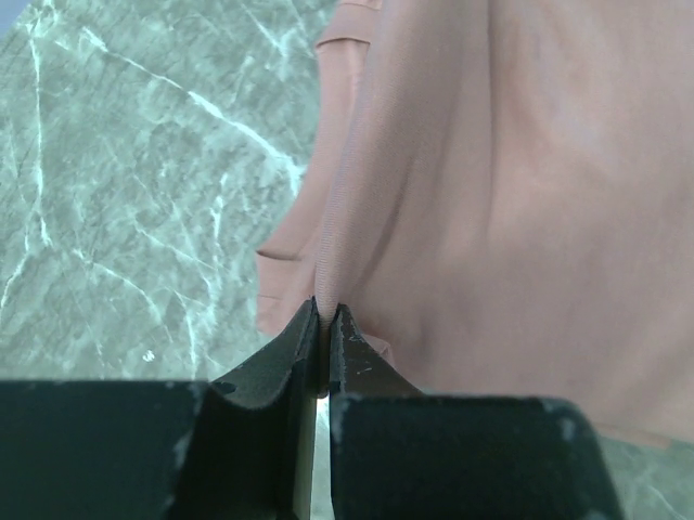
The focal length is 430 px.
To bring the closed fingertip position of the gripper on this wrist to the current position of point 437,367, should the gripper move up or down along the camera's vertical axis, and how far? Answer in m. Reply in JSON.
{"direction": "down", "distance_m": 0.032}

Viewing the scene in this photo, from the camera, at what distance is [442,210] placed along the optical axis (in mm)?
178

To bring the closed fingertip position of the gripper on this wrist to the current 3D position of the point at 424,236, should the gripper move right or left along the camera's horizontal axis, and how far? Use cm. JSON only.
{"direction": "right", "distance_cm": 3.8}

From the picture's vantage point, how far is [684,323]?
0.191 m

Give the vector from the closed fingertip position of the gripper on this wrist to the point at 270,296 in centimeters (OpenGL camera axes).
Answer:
(-3.7, -0.2, -9.7)

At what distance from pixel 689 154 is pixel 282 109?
0.214 metres

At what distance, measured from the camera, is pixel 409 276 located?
0.577ft

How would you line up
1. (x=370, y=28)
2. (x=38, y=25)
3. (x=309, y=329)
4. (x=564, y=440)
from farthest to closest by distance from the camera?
(x=38, y=25), (x=370, y=28), (x=309, y=329), (x=564, y=440)

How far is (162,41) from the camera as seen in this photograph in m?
0.291

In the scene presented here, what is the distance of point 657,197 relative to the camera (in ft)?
0.627

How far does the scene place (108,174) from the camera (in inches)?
11.23

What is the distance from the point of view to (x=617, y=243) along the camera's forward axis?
194mm

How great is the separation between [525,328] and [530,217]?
0.173ft

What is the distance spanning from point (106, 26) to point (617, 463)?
1.366 feet

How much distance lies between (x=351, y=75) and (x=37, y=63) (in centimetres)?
24.4

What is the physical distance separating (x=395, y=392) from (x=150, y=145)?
0.880ft

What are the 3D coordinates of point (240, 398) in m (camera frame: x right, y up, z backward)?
(-0.017, -0.022, -0.070)

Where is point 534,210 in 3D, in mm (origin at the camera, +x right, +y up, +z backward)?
(89, 25, -199)

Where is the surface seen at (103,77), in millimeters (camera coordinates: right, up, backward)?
(-172, 132, -298)

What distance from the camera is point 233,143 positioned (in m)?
0.268

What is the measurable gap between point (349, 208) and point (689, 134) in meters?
0.171

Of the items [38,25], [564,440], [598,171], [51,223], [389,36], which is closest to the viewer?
[564,440]

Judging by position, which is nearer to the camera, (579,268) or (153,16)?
(579,268)

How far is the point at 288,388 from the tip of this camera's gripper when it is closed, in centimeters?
7.2

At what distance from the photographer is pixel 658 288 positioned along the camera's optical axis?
0.193 m

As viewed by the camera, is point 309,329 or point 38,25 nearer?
point 309,329

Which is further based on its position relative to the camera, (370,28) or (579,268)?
(370,28)
